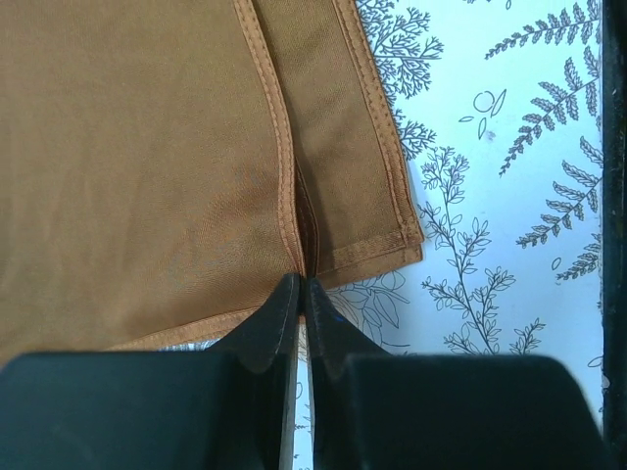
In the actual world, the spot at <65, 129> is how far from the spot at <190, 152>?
73 millimetres
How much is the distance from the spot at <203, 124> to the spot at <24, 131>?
106 millimetres
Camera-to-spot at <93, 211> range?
196 millimetres
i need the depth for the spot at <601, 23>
130 millimetres
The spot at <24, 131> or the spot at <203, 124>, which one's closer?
the spot at <203, 124>
